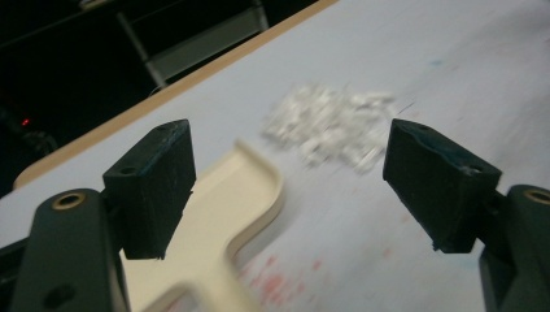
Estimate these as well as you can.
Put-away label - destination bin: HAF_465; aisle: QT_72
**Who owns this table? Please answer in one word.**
Unknown.

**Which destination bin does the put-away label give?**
The destination bin is HAF_465.

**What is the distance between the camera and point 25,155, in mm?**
1260 mm.

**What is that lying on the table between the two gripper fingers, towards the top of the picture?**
It is a loose pile of small white pieces.

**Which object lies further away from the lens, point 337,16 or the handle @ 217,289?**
Point 337,16.

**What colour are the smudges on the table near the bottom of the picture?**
The smudges are a pinkish red.

